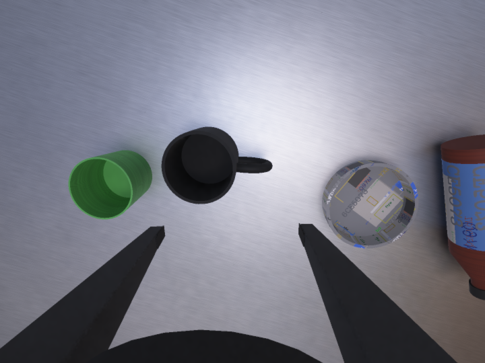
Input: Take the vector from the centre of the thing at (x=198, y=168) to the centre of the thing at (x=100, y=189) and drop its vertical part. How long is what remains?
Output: 107 millimetres
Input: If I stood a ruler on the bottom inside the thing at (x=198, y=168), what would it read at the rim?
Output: 68 millimetres
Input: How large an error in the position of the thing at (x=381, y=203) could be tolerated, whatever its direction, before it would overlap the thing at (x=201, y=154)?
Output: 77 millimetres
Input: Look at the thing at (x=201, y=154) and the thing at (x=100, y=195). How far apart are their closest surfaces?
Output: 36 millimetres
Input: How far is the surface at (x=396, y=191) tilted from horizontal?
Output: 0 deg
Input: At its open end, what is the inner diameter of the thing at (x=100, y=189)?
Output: 64 millimetres
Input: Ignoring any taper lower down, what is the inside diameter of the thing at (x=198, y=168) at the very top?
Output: 68 millimetres
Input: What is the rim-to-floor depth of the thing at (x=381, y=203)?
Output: 23 millimetres
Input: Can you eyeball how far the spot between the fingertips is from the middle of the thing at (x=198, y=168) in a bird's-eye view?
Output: 44 millimetres
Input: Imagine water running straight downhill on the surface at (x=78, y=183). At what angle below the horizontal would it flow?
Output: 88 deg
